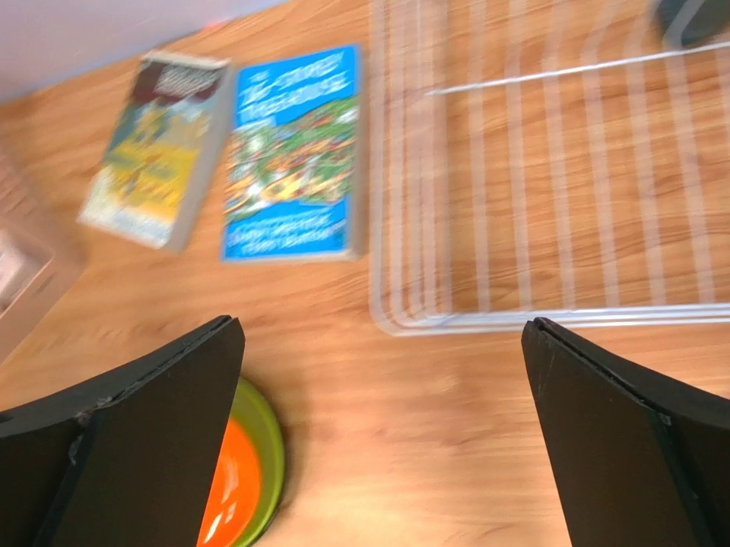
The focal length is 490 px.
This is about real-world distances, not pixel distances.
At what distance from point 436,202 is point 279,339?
18.7 cm

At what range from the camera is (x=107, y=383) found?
0.315ft

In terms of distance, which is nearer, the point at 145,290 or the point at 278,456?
the point at 278,456

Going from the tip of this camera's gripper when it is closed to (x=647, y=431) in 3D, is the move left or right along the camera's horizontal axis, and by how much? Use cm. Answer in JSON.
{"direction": "right", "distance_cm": 4.0}

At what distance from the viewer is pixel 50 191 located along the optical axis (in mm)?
581

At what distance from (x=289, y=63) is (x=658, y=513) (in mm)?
481

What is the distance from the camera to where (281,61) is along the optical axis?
1.563 ft

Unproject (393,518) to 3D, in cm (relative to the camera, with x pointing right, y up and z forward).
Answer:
(2.3, -19.5, 38.7)

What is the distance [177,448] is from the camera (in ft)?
0.35

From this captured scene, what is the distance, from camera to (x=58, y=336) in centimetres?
53.9

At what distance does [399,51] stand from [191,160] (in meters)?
0.23

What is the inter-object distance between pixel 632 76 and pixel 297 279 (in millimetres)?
331

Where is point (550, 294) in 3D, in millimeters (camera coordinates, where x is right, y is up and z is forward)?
(145, -16, 378)

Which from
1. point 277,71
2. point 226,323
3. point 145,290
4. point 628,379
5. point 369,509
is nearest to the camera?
point 628,379

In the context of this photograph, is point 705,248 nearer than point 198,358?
No

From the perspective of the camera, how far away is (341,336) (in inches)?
16.94

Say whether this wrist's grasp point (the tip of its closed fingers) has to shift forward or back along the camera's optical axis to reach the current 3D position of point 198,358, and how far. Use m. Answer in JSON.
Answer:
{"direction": "back", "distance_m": 0.030}

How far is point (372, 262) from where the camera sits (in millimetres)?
433

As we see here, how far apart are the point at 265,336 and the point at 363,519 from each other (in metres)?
0.18

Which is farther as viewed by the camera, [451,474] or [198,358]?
[451,474]

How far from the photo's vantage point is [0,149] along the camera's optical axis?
60.4 centimetres

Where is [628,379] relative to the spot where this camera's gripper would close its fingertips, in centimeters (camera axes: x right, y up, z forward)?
(4.5, -0.3, -5.9)

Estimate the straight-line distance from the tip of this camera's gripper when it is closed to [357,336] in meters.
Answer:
0.28

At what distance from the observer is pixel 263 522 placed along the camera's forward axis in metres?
0.41

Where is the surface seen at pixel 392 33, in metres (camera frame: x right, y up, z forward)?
(0.027, 0.231, 0.468)

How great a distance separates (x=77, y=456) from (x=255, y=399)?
0.37 meters

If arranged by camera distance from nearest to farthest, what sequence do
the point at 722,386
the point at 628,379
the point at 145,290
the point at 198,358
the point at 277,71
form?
1. the point at 628,379
2. the point at 198,358
3. the point at 722,386
4. the point at 277,71
5. the point at 145,290
